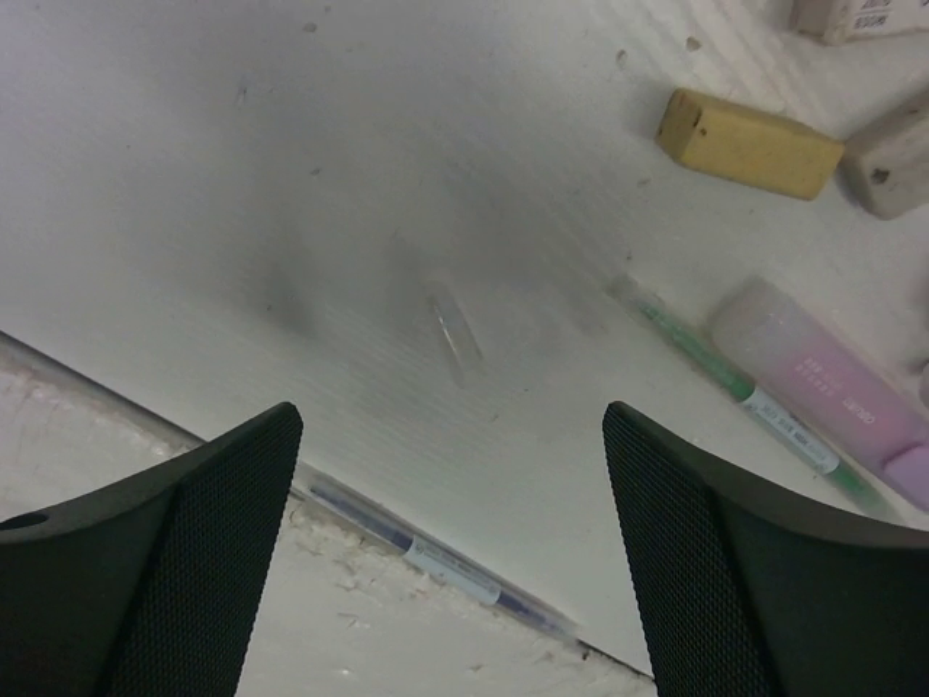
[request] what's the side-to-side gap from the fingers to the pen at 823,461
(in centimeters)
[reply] 12.5 right
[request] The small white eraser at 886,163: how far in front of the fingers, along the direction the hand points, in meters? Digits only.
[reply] 0.035
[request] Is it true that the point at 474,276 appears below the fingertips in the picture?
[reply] no
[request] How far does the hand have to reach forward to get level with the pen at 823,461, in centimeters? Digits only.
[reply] 1.6
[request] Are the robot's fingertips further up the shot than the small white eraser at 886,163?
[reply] no
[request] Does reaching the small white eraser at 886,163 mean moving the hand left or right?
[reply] right
